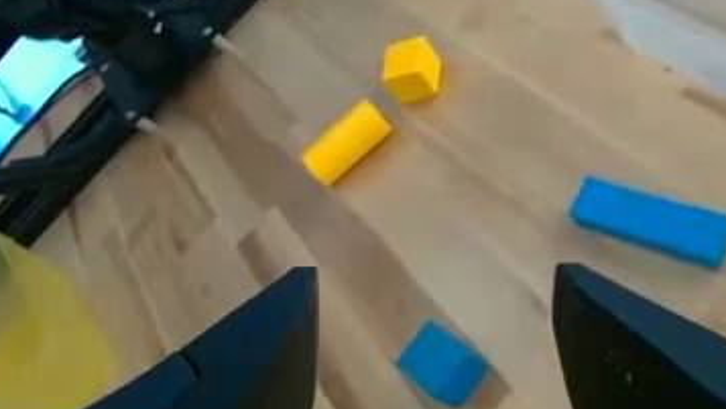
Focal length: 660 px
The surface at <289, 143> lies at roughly 52.1 centimeters from the camera.
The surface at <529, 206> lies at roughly 38.4 centimeters from the camera.
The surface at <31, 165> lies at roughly 63.6 centimeters from the camera.
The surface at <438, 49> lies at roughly 47.7 centimeters from the camera.
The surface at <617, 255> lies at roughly 34.3 centimeters from the camera.
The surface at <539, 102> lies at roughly 41.0 centimeters from the camera.
